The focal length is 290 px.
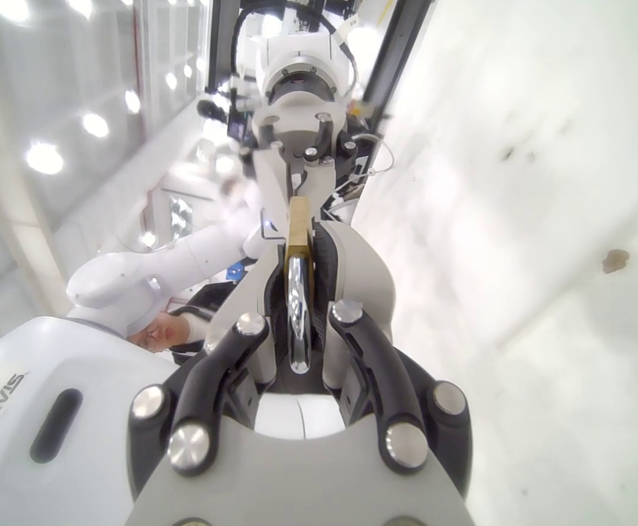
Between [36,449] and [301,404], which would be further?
[301,404]

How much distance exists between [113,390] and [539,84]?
0.489 m

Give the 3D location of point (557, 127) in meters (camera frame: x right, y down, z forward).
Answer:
(0.163, -0.092, 0.191)

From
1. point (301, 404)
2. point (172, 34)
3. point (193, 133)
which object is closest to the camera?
point (301, 404)

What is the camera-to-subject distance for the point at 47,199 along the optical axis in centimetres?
340.0

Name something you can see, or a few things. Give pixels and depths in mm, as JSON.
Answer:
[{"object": "brass padlock", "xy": [300, 220], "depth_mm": 116}]

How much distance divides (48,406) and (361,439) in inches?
13.76

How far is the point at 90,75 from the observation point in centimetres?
337.1

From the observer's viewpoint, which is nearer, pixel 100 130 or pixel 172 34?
pixel 100 130

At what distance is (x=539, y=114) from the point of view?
206 mm

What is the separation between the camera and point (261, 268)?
0.347ft

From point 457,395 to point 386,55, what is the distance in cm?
137.2

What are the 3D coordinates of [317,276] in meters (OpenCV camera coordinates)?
(-0.001, 0.006, 0.112)

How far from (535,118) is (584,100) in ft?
0.123

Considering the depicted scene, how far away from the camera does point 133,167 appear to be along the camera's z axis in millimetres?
4358

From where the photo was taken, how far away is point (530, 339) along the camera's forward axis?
0.628ft

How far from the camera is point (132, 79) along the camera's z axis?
12.969ft

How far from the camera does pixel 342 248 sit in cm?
10.6
